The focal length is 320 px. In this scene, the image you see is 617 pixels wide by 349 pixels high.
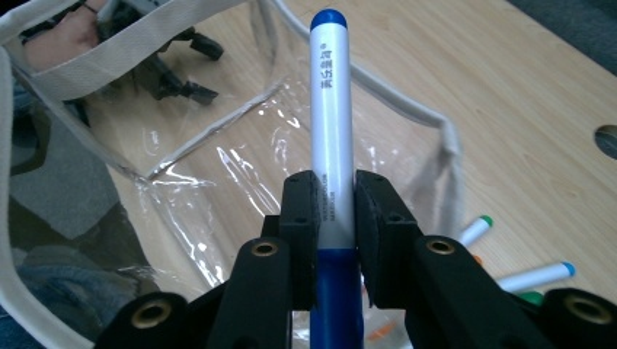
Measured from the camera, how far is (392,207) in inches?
3.21

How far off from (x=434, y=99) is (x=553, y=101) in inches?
5.83

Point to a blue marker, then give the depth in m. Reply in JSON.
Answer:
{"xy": [333, 137], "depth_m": 0.119}

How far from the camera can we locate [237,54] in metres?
0.449

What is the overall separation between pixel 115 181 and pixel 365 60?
350 mm

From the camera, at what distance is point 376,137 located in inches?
14.92

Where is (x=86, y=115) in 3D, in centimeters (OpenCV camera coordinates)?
(-28.6, -7.6, 40.6)

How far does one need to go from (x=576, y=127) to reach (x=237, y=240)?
16.42 inches

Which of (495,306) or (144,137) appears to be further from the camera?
(144,137)

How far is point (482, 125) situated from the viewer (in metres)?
0.381

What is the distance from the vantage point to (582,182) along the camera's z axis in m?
0.345

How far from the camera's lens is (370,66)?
42.7cm

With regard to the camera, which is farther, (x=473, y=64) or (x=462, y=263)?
(x=473, y=64)

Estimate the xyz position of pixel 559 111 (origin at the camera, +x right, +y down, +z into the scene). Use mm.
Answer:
(310, -78, 387)

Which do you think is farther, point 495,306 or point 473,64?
point 473,64

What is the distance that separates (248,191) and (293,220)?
0.284 m

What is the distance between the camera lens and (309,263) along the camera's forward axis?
7.6 centimetres

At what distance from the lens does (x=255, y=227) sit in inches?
13.18
